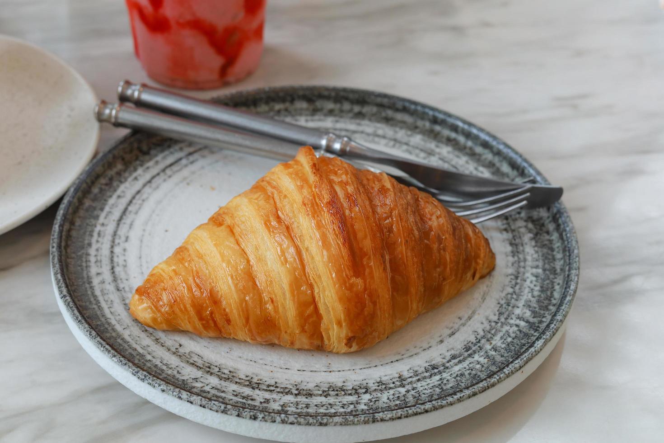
I'd like to know how much farther the surface at (178, 127) is than the surface at (153, 334) from where the camera is.
7.8 centimeters.

Quick one: depth of the golden brown crust?
41.9 centimeters.

how far is the surface at (153, 334) from the golden brown crust at (315, 261) in real life
7.6 centimeters.

What's the distance from my viewpoint to the surface at (484, 219)?
48.4 centimeters.

Estimate the distance between the camera and the surface at (9, 80).
54.2 centimeters.

